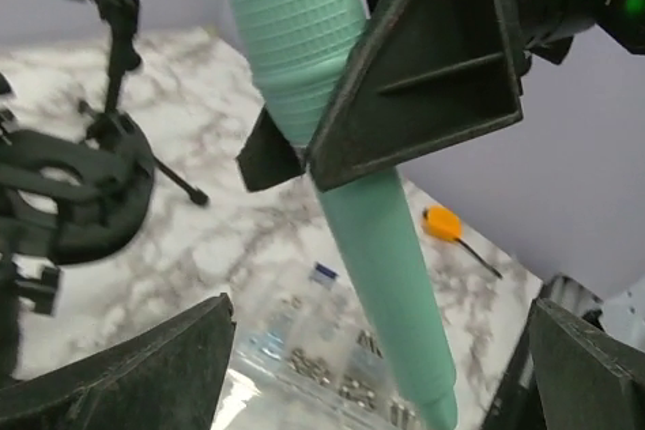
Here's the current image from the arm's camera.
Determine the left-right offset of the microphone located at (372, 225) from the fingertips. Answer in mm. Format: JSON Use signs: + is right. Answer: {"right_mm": -5}
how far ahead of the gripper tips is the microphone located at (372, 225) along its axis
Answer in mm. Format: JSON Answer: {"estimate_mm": 58}
